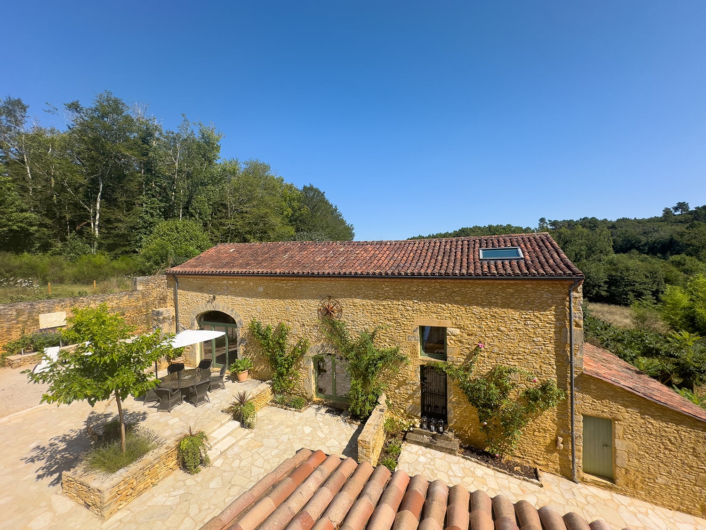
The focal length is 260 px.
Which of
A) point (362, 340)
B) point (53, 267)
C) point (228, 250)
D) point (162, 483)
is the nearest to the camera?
point (162, 483)

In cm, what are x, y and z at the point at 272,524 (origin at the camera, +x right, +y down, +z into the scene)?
(-86, 278, 284)

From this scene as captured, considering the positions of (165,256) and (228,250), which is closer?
(228,250)

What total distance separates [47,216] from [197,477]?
28875 millimetres

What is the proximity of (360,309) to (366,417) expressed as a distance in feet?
12.1

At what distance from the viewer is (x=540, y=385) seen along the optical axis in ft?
24.6

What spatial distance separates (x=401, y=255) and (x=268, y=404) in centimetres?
749

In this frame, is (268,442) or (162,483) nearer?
(162,483)

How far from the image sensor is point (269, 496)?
327 cm

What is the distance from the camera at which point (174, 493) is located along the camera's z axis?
600 centimetres

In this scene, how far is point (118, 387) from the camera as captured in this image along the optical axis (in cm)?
569

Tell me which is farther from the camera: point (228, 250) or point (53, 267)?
point (53, 267)

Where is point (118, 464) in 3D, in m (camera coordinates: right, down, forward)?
(-5.22, 4.44, 5.90)

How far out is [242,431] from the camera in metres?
8.20

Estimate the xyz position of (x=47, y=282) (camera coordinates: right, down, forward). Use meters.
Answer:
(-20.00, 1.14, 17.36)

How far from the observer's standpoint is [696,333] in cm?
1529

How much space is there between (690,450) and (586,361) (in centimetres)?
261

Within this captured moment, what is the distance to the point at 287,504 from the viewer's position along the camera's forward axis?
3121mm

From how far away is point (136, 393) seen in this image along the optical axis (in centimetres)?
574

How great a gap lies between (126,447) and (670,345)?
20.4 metres

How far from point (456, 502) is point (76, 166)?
3399 cm

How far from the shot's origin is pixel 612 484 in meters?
7.27

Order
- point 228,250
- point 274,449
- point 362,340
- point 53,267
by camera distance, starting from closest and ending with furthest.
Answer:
1. point 274,449
2. point 362,340
3. point 228,250
4. point 53,267
